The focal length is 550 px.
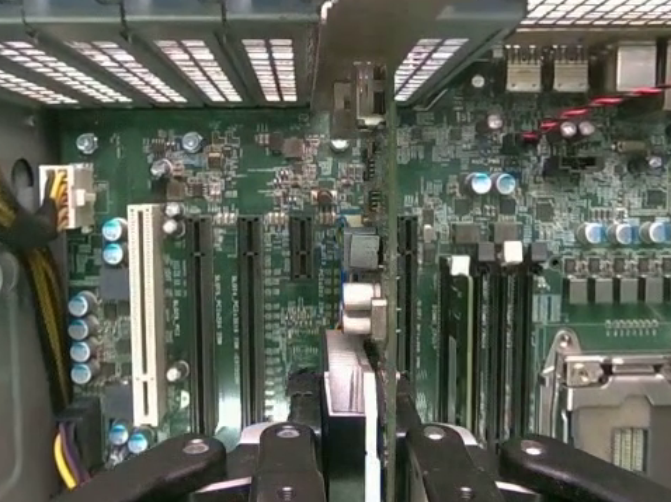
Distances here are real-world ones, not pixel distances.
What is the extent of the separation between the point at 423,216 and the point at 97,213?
130 mm

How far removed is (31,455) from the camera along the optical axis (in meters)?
0.204

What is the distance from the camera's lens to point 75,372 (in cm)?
21.4

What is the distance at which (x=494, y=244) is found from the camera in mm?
215

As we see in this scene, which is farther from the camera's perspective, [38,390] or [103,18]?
[38,390]

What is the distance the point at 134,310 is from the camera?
21.0cm

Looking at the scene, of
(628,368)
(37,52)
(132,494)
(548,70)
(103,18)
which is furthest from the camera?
(628,368)

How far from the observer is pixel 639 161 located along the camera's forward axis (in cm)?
22.4

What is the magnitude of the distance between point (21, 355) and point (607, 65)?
239mm

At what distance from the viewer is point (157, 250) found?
213mm

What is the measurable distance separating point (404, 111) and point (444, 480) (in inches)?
6.23

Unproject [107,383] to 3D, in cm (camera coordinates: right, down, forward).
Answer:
(-9.2, 5.3, 22.1)

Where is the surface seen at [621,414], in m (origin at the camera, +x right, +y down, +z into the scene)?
(0.118, 0.067, 0.233)

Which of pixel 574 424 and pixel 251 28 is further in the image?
pixel 574 424

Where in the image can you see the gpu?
(354,310)

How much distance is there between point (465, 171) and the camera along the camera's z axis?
223mm

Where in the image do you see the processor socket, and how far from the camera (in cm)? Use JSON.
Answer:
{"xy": [635, 400], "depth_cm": 23.3}

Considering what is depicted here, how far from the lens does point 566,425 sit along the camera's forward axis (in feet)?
0.756

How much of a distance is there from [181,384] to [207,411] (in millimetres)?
15
